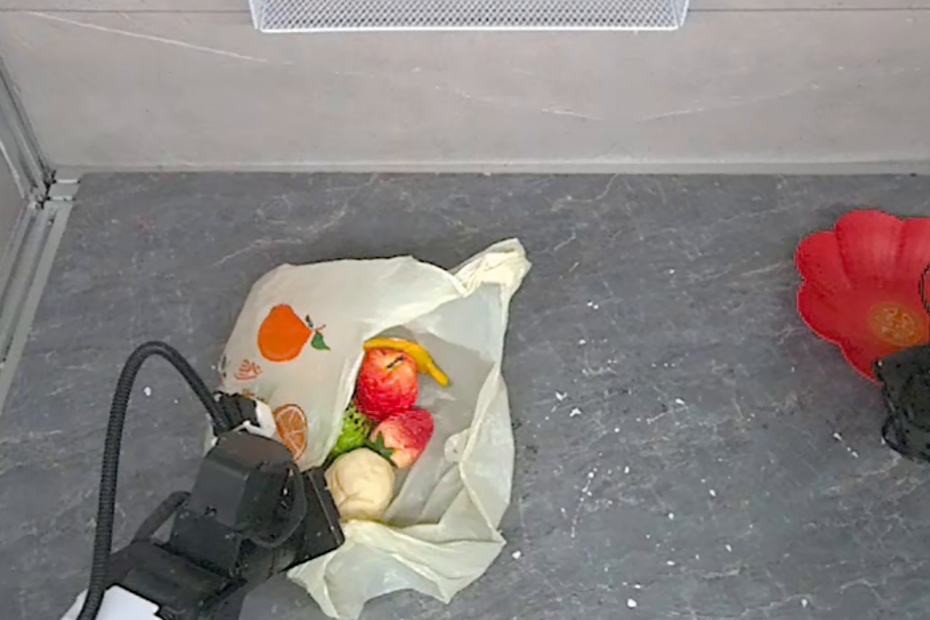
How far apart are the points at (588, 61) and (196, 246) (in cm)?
51.5
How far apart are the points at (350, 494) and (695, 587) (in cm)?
33.1
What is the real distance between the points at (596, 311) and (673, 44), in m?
0.323
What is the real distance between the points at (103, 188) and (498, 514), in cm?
66.7
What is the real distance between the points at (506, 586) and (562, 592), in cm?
5.2
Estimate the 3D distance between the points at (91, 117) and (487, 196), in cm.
49.8
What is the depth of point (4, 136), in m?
1.189
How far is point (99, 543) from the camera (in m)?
0.599
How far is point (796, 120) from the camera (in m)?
1.205
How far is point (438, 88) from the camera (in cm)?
116.5
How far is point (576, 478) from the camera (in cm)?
96.5
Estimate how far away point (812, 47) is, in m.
1.121
